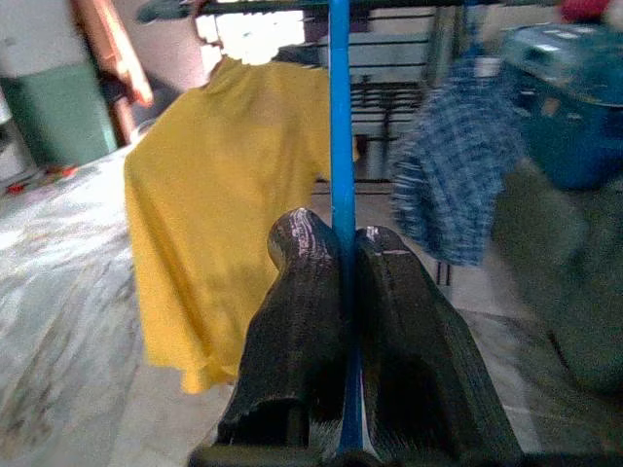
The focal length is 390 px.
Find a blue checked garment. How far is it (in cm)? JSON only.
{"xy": [453, 186], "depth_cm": 51.8}
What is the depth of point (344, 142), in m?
0.10
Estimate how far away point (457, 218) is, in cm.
54.1
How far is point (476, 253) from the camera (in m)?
0.59
